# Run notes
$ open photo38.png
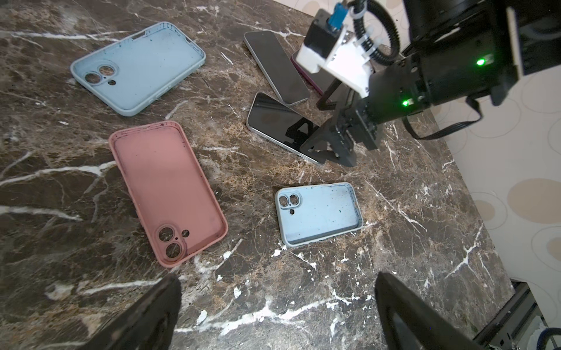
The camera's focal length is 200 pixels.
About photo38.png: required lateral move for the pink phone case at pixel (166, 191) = left
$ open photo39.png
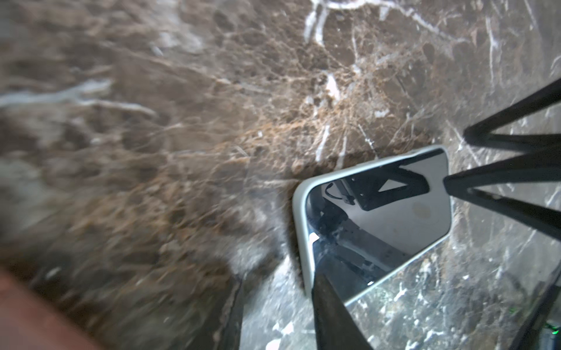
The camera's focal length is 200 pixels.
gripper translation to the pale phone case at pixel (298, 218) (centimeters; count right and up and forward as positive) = (+1, +2, +2)
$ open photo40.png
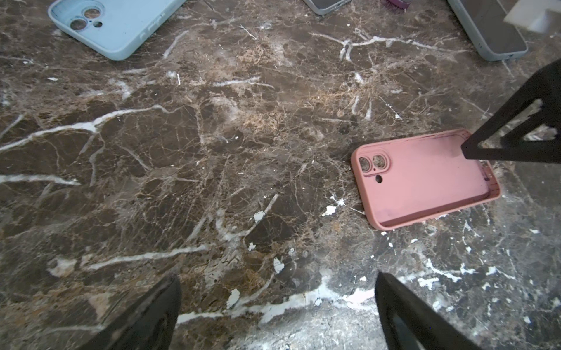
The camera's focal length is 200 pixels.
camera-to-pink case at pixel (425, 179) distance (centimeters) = 20
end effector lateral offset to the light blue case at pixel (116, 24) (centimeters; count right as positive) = -16
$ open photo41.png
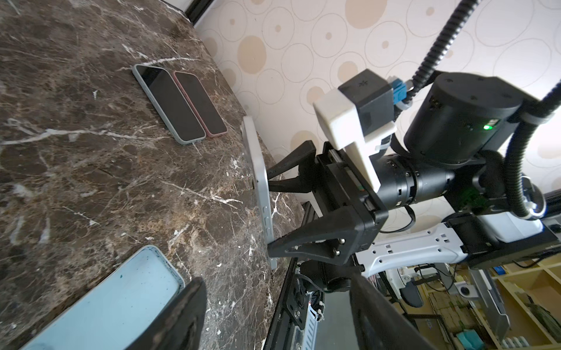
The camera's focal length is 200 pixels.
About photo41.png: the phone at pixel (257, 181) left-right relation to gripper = left
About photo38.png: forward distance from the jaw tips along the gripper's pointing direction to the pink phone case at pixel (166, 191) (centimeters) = 13
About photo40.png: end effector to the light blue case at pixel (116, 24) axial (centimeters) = 18
